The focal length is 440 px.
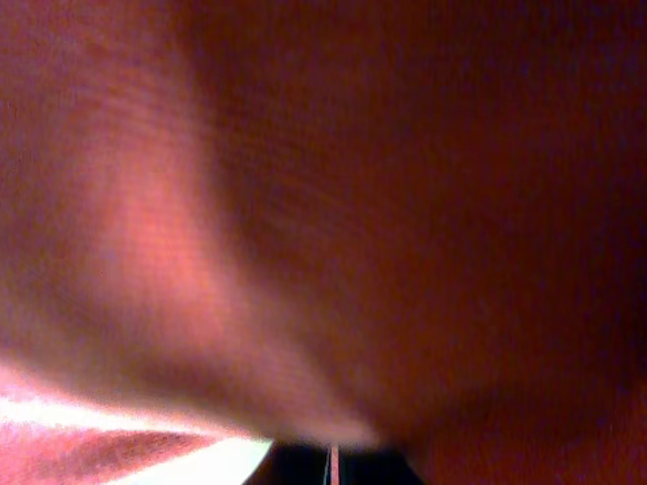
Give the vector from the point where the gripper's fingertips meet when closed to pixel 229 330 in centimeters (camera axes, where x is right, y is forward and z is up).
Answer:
(-2.0, -0.9, 1.7)

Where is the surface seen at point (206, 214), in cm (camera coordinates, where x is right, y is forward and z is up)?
(-2.0, 7.6, 0.5)

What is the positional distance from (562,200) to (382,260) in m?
0.033

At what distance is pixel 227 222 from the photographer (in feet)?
0.252

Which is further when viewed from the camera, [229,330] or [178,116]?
[229,330]

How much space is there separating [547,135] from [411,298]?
0.036 meters

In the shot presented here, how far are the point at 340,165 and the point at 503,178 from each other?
2.7 cm

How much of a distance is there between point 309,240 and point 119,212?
3.2 cm

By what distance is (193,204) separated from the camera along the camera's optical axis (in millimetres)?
74

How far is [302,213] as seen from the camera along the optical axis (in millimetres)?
76

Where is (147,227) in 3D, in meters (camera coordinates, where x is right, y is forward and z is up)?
(-0.030, 0.075, 0.003)

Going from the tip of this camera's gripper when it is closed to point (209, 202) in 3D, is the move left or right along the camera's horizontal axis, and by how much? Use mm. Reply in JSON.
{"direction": "left", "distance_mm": 21}

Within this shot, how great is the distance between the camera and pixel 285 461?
6.0cm

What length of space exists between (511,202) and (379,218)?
0.074ft

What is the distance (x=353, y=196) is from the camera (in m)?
0.075

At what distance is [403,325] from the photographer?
0.082m

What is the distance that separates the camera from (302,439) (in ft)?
0.221

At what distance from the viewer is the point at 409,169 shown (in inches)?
2.85

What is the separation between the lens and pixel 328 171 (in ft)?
0.239

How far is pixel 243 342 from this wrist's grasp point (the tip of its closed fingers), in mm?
24

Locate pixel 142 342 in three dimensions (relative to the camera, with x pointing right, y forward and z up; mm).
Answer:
(-36, 87, -20)
